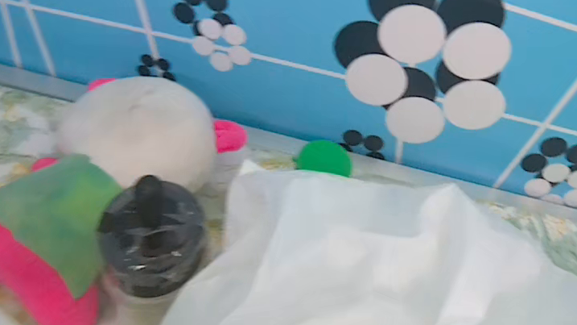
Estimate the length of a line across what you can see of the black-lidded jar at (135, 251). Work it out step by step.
Real size ≈ 5.8 cm
Opposite edges: (99, 226), (183, 285)
Size in pixels = √((183 − 99)² + (285 − 226)²) = 103 px
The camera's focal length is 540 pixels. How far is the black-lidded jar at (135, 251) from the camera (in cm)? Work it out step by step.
Distance from the camera = focal length × real size / size in pixels = 540 × 5.8 / 103 = 30.4 cm
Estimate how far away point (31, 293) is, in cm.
34.2
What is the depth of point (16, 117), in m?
0.49
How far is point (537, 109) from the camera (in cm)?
49.4
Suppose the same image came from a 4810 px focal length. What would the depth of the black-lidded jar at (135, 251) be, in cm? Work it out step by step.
Distance from the camera = focal length × real size / size in pixels = 4810 × 5.8 / 103 = 270.9 cm
